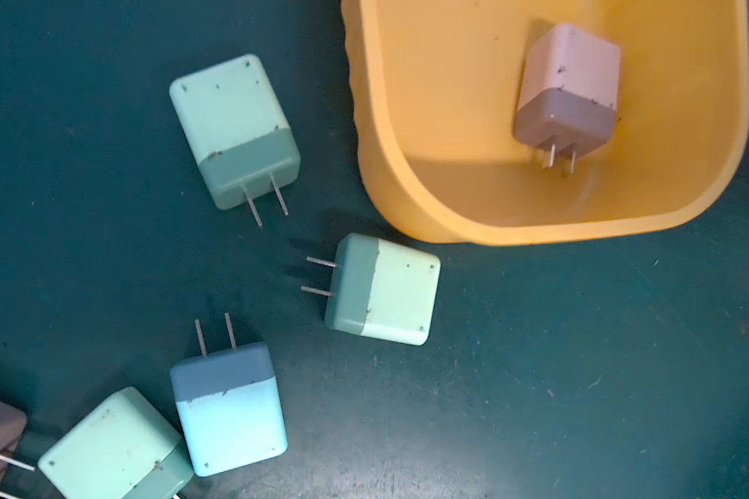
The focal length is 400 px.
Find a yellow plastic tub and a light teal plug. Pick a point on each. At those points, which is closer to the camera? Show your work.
Yellow plastic tub: pixel (452, 0), depth: about 20.1 cm
Light teal plug: pixel (232, 118), depth: about 16.1 cm
Comparison: 16.1 < 20.1
Answer: light teal plug
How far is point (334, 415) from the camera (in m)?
0.200
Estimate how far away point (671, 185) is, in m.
0.175
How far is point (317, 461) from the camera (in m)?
0.199
